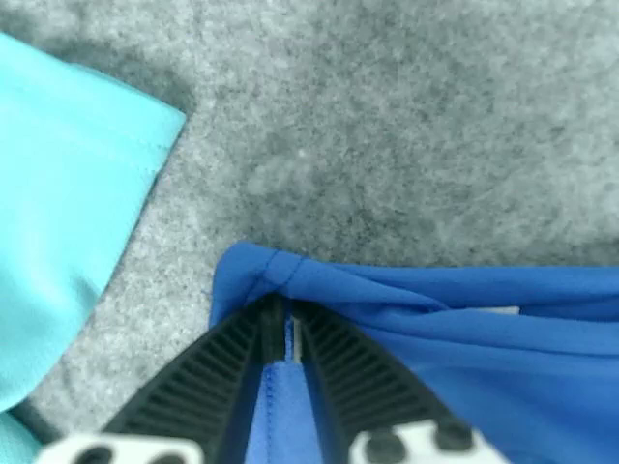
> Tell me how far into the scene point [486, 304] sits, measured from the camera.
118 mm
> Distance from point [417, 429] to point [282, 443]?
63 mm
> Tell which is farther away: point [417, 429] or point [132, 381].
point [132, 381]
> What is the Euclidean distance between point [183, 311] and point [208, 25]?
78 mm
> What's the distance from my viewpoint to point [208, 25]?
112 mm
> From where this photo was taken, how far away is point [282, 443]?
127 mm
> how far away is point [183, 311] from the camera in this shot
128 mm
